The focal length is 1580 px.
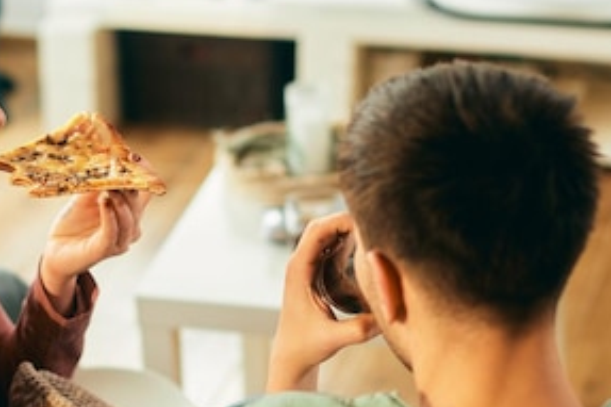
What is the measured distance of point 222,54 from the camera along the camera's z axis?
4359 millimetres

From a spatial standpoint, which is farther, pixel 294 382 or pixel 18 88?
pixel 18 88

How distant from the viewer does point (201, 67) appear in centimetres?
437

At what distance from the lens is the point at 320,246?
5.13 feet

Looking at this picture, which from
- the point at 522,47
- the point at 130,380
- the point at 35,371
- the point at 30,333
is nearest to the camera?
the point at 35,371

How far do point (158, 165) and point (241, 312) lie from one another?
1700 mm

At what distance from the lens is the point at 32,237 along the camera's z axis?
3.70 m

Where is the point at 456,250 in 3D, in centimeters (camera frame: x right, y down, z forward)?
(11, 3, 118)

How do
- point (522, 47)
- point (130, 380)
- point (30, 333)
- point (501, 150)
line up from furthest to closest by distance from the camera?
point (522, 47) > point (130, 380) > point (30, 333) > point (501, 150)

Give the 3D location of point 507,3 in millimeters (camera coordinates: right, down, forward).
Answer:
(514, -509, 4034)

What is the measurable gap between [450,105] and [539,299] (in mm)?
163

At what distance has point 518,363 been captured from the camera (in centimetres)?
122

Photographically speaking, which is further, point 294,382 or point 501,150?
point 294,382

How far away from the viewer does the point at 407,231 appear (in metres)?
1.19

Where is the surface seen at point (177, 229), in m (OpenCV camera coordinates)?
(-0.22, 0.04, 2.76)

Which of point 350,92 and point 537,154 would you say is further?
point 350,92

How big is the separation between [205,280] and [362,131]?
4.56 feet

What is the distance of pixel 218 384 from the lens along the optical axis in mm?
3097

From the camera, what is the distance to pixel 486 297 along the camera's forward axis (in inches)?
47.0

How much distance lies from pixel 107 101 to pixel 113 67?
0.10 meters

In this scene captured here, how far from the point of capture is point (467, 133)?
1164mm

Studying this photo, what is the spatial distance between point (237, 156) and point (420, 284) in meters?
1.62

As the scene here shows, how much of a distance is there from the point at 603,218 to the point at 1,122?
7.74ft
